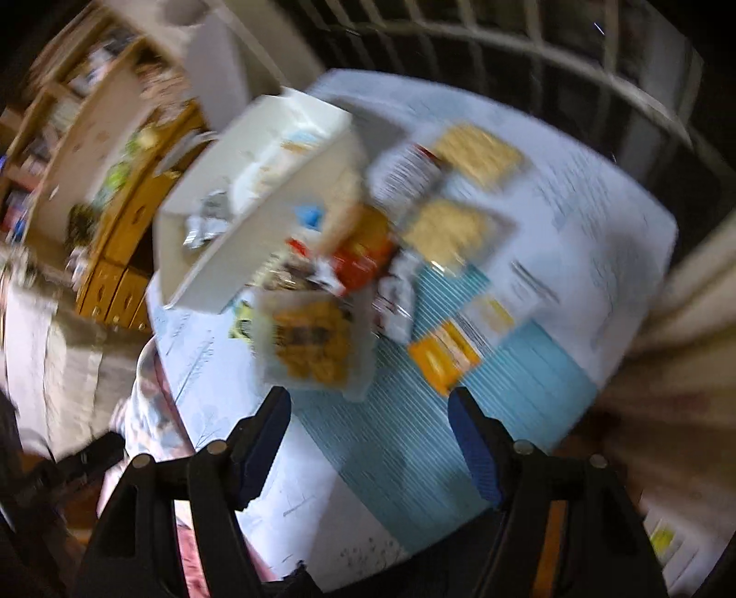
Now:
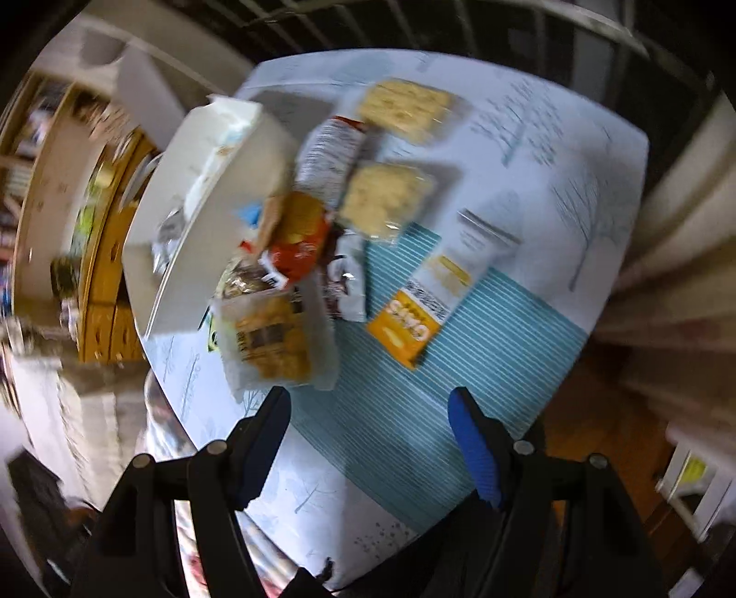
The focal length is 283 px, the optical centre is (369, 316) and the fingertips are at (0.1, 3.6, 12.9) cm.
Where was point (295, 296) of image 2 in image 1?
[344, 304]
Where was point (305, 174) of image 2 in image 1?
[384, 193]
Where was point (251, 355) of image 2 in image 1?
[285, 352]
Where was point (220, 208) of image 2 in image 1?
[281, 201]
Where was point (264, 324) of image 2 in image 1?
[307, 325]
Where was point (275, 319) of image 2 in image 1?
[320, 322]
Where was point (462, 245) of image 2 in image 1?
[512, 293]
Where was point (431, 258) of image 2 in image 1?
[482, 298]
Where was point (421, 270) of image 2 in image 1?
[472, 308]
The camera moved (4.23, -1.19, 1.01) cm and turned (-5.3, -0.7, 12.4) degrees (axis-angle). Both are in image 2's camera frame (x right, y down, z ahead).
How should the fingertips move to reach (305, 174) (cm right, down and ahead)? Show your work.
Match in image 1: (384, 193)
Lens distortion: too large to triangulate
Depth ≈ 21.6 cm
Right of the camera ≈ -5.5 cm
Down from the camera ≈ -12.1 cm
Offset = (right, down, depth) - fingertips = (-5.5, -12.1, 21.6) - (0.1, 3.6, 12.9) = (-5.6, -15.7, 8.7) cm
Between the fingers? no
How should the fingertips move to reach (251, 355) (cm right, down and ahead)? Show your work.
Match in image 1: (285, 352)
Lens distortion: too large to triangulate
Depth ≈ 24.4 cm
Right of the camera ≈ -10.9 cm
Down from the camera ≈ 3.7 cm
Offset = (right, down, depth) - fingertips = (-10.9, 3.7, 24.4) - (0.1, 3.6, 12.9) = (-11.0, 0.1, 11.5) cm
Between the fingers? no
